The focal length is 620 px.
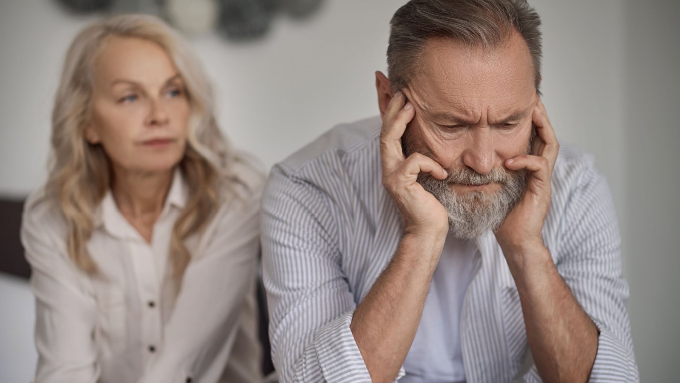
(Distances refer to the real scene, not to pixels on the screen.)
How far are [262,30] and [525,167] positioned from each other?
2206 millimetres

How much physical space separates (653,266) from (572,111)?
2.62 feet

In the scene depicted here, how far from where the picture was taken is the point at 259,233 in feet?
6.65

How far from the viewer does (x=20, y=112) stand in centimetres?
332

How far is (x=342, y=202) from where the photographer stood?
159 cm

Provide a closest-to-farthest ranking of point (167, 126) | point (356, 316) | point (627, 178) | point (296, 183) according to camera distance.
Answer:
point (356, 316), point (296, 183), point (167, 126), point (627, 178)

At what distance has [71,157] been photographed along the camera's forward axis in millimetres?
2178

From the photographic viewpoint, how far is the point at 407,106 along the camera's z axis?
1370 millimetres

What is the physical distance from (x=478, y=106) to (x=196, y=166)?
1215 millimetres

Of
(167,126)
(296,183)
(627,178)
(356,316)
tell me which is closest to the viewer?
(356,316)

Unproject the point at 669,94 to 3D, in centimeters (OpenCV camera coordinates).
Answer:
(143, -42, 266)

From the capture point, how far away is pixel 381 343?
4.24 feet

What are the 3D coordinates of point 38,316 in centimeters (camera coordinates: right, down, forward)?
(-99, 41, 202)

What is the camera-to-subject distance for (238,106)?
3.30m

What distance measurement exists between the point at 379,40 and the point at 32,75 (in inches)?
73.6

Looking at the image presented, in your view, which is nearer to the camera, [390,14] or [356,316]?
[356,316]

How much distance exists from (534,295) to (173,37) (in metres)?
1.48

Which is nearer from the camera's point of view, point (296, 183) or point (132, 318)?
point (296, 183)

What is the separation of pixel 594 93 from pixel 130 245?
2187 millimetres

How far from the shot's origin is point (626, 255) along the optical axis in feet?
9.47

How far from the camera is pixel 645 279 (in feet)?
9.22

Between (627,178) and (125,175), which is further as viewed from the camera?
(627,178)

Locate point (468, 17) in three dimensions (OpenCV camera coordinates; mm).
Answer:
(268, -360, 1278)
